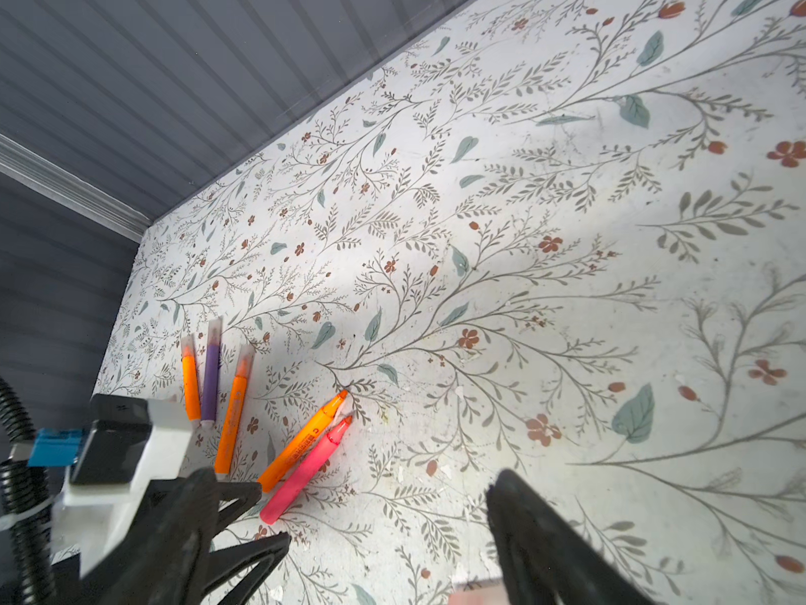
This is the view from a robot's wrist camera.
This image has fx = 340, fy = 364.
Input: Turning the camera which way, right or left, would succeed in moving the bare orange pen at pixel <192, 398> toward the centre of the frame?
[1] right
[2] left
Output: 2
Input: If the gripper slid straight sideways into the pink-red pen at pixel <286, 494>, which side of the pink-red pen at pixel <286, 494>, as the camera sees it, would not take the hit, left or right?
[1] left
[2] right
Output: 1
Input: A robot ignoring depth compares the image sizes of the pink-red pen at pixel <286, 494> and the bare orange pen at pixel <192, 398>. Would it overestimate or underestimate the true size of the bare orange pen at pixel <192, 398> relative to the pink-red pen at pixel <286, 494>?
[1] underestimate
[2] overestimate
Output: 1
